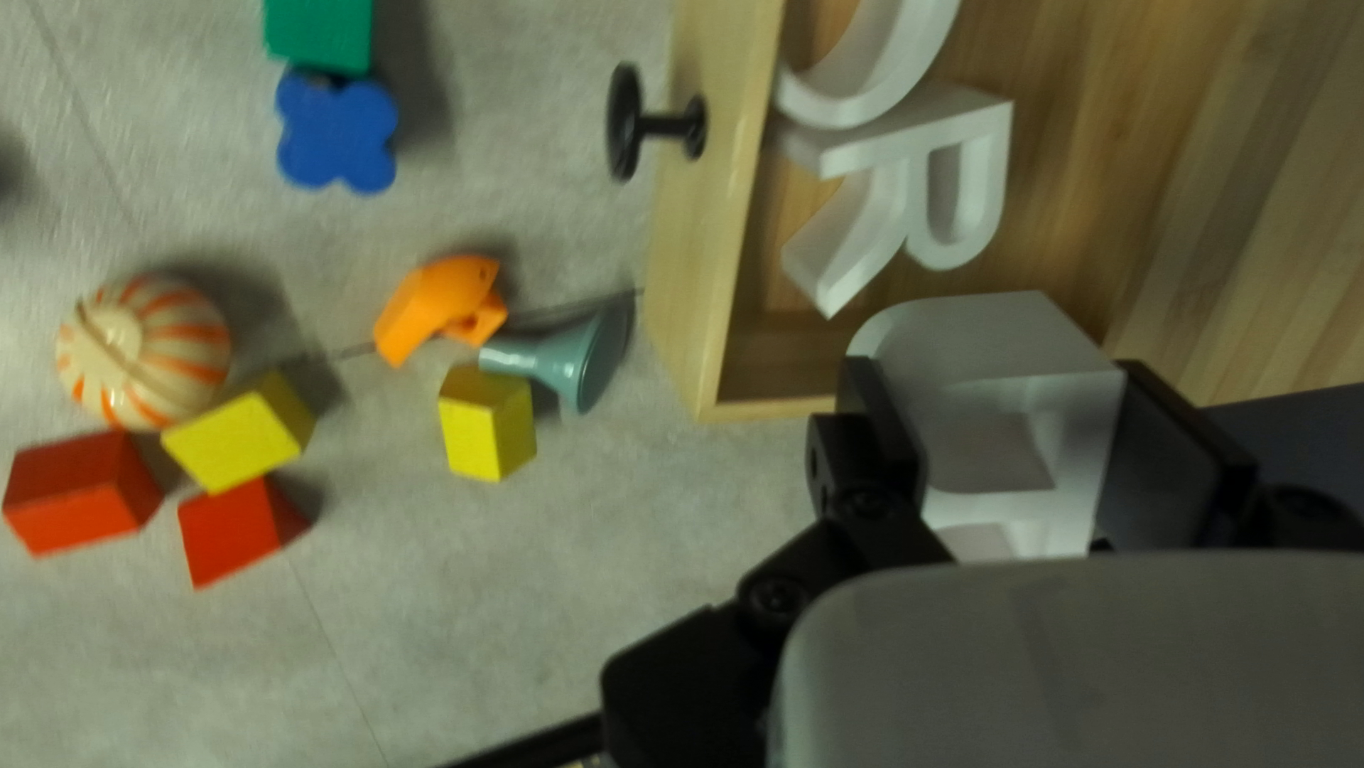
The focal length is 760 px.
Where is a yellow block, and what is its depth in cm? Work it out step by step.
Position in the image: (486, 422)
Opposite edges: (482, 370), (491, 481)
Apparent size = √((491 - 482)² + (481 - 370)²) = 111 px
Actual size ≈ 5.1 cm
Depth = focal length × actual size / apparent size = 760 × 5.1 / 111 = 34.9 cm
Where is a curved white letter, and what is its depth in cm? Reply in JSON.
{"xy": [867, 72], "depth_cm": 22.1}
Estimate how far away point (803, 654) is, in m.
0.077
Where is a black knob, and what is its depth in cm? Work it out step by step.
Position in the image: (624, 124)
Opposite edges: (606, 122), (707, 122)
Apparent size = 707 - 606 = 101 px
Actual size ≈ 2.8 cm
Depth = focal length × actual size / apparent size = 760 × 2.8 / 101 = 21.1 cm
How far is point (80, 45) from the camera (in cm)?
25.1
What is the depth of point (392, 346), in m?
0.318
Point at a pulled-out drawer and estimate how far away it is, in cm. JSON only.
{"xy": [690, 270], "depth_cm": 22.7}
